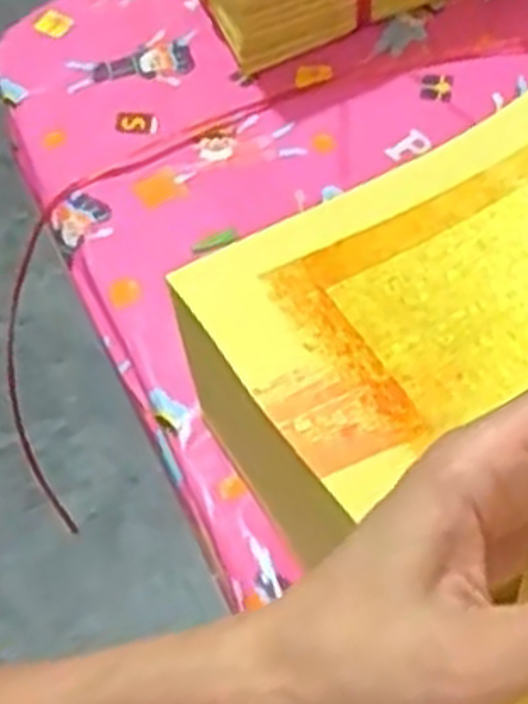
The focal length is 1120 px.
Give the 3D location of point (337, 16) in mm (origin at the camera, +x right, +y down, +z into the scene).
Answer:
(42, -194, 635)

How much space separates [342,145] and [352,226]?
16.8 cm

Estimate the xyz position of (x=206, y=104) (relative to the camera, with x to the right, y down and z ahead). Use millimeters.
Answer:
(-33, -144, 648)

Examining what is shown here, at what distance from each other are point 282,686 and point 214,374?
16.7 centimetres

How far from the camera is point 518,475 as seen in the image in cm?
27.5

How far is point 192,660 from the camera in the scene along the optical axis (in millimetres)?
296

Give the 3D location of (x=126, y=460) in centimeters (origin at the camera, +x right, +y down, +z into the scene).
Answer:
(-16.8, 13.2, 140.9)

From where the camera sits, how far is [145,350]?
574 mm

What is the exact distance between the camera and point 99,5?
701 mm

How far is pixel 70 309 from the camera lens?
1.441m

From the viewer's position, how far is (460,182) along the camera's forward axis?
47.3 centimetres

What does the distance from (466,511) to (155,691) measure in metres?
0.094

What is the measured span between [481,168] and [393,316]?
3.54 inches

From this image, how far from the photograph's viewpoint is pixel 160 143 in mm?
634

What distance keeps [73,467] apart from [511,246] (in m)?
1.029

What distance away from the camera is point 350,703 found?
0.888 feet

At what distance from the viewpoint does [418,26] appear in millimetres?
650
